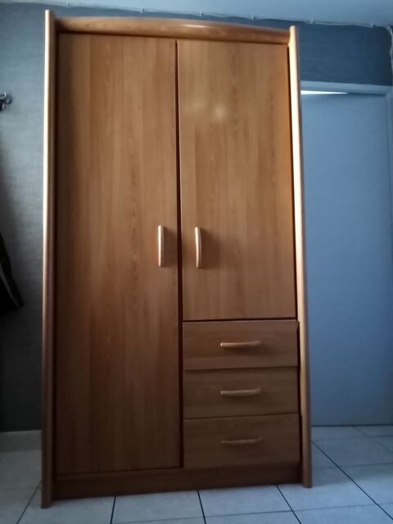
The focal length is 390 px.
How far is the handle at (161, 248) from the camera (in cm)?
162.9
